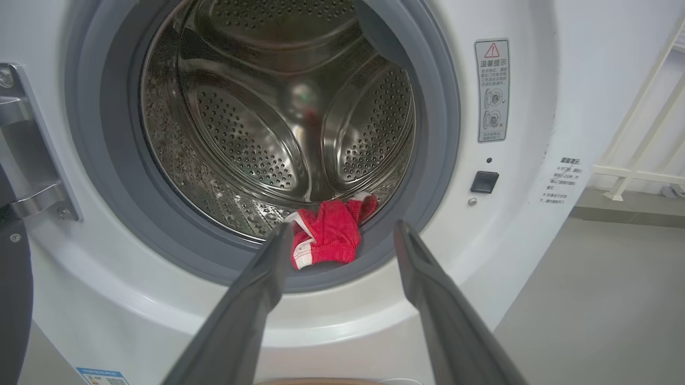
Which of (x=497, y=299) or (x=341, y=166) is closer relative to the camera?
(x=497, y=299)

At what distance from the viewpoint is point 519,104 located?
220 millimetres

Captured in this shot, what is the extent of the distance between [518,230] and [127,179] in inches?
15.62

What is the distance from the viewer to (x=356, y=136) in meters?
0.601

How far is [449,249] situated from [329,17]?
1.499 ft

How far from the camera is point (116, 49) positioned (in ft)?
0.627

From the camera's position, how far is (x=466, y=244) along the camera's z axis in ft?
0.973

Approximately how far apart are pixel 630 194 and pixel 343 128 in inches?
72.05

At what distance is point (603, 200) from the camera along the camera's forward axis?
1.343m

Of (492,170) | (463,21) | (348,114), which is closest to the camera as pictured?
(463,21)

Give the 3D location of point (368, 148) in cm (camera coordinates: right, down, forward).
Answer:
(5.9, -13.9, 61.8)

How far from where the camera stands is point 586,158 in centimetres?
23.0

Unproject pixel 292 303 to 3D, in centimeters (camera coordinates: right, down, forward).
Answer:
(-6.5, 12.4, 33.4)

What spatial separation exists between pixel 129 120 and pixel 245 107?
0.339m

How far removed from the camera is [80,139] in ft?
0.696

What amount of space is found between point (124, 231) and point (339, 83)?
444 millimetres

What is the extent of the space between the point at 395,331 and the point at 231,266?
224mm

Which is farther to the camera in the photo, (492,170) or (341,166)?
(341,166)

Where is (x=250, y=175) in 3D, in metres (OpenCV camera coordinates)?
(-0.229, -0.078, 0.641)

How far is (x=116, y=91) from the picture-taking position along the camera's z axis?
0.217m

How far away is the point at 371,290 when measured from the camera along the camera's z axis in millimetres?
329

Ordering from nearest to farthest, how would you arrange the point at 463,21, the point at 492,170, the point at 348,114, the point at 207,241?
the point at 463,21 → the point at 492,170 → the point at 207,241 → the point at 348,114

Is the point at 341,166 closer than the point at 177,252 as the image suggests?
No
